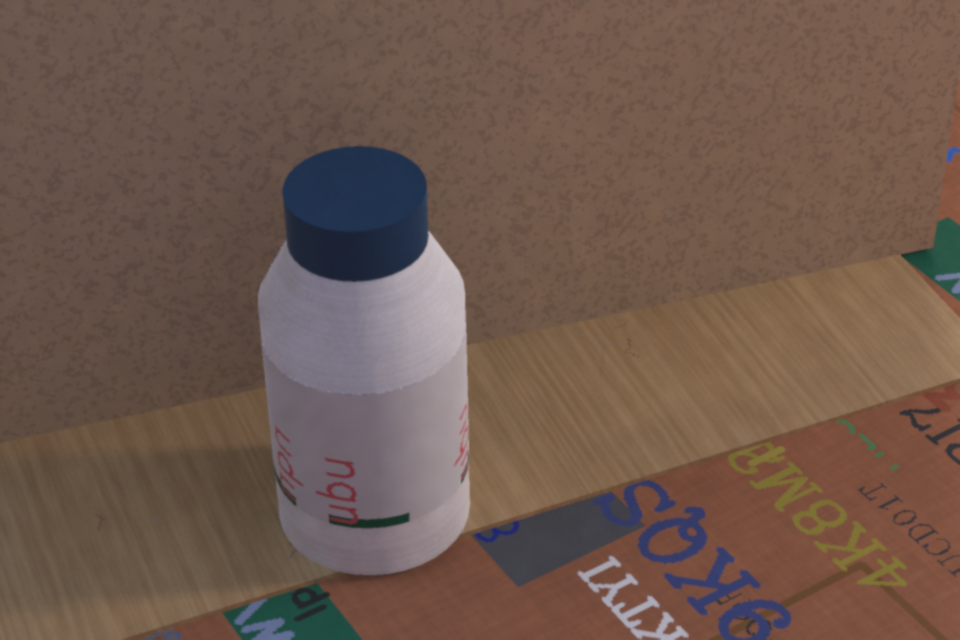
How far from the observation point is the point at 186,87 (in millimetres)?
482

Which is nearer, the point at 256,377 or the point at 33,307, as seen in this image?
the point at 33,307

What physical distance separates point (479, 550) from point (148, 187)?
112 millimetres

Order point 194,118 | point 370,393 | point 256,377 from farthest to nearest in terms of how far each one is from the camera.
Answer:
point 256,377, point 194,118, point 370,393

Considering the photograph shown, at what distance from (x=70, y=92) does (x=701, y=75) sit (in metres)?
0.151

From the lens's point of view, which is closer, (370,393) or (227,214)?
(370,393)

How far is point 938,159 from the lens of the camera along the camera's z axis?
563mm

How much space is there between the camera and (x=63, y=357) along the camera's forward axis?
20.39 inches

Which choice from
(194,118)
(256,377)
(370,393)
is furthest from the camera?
(256,377)

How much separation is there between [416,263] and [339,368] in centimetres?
2.7

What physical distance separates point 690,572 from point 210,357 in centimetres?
12.9

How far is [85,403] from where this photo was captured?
52.9 centimetres

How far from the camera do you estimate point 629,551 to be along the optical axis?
19.65 inches

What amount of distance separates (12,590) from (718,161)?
20.0cm

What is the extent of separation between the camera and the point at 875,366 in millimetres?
546

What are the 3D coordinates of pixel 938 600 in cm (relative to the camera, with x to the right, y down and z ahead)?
(10.3, 6.3, 48.6)

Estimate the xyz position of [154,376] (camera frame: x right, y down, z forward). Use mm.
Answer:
(-79, 14, 530)

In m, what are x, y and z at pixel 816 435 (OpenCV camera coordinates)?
(0.082, 0.028, 0.528)

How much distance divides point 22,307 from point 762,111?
0.185 m

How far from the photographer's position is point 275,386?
18.50 inches

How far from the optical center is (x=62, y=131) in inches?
18.87

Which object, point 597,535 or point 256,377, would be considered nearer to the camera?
point 597,535

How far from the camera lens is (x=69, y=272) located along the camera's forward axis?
19.81 inches
